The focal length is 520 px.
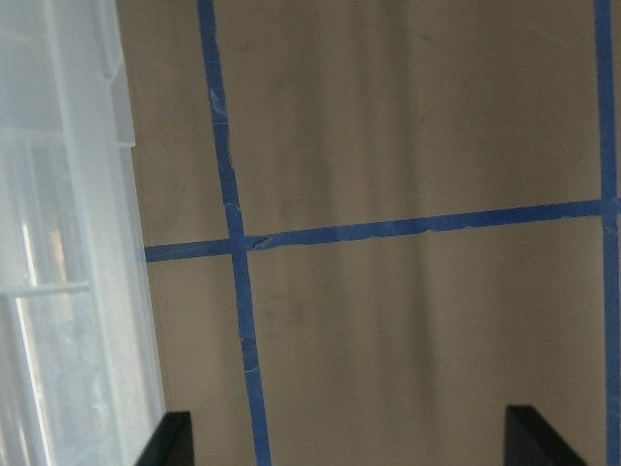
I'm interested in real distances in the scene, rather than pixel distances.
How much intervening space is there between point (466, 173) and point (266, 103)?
13.2 cm

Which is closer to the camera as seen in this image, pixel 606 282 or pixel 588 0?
pixel 588 0

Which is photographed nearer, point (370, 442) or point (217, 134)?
point (217, 134)

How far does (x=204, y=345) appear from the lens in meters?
0.34

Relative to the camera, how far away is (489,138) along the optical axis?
322 millimetres

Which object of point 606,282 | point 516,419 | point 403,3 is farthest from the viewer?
point 606,282

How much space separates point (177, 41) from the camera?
0.31 metres

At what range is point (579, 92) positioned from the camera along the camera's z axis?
0.32 meters

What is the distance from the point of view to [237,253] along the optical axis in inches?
13.08

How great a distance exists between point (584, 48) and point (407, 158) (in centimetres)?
12.5

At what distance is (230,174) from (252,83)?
57 millimetres

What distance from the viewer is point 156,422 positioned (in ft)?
1.01

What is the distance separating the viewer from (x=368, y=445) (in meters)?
0.35

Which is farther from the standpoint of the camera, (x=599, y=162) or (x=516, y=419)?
(x=599, y=162)

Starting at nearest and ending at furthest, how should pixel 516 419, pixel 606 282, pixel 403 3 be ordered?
pixel 516 419 < pixel 403 3 < pixel 606 282

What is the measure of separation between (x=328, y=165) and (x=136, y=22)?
0.473ft

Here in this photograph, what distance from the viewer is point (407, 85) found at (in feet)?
1.04

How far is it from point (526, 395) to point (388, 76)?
0.753 ft

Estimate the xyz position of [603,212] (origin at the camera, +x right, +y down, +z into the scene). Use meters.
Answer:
(0.187, -0.013, 0.329)

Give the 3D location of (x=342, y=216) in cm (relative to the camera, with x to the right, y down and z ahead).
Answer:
(2.0, -1.0, 32.9)

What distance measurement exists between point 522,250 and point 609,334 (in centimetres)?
8.3

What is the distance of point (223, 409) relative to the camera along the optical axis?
1.144 ft

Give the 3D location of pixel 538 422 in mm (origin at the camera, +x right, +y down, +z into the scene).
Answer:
(58, 49, 133)
